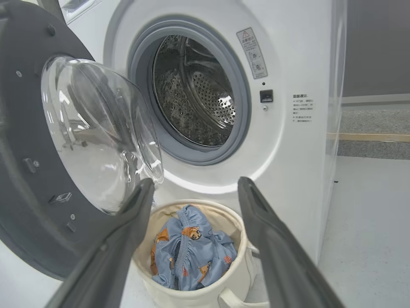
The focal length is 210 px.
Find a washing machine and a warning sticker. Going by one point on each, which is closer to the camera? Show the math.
Washing machine: pixel (300, 56), depth ≈ 30.9 cm
Warning sticker: pixel (251, 51), depth ≈ 35.8 cm
Depths: 30.9 < 35.8
Closer to the camera: washing machine
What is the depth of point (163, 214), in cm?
63.6
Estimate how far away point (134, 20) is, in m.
0.459
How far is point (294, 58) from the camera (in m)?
0.313
